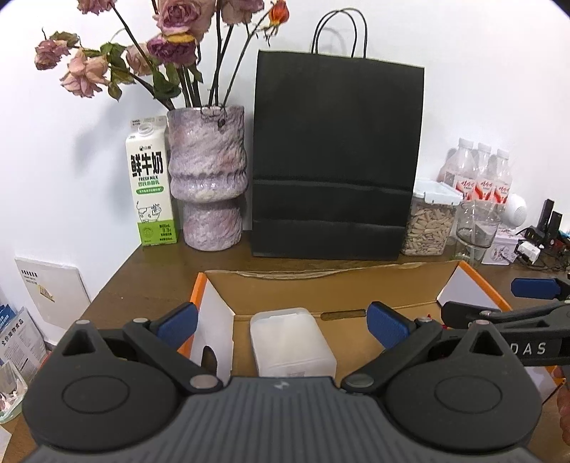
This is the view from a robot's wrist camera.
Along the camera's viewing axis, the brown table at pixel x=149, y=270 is 40 cm out.
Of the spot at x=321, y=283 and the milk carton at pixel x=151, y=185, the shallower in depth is the spot at x=321, y=283.
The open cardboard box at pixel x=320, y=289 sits 30 cm from the camera.
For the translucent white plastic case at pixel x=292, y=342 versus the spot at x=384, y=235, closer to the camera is the translucent white plastic case at pixel x=292, y=342.
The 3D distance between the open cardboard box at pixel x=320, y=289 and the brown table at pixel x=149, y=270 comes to 28 cm.
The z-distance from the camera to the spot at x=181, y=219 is 49 cm.
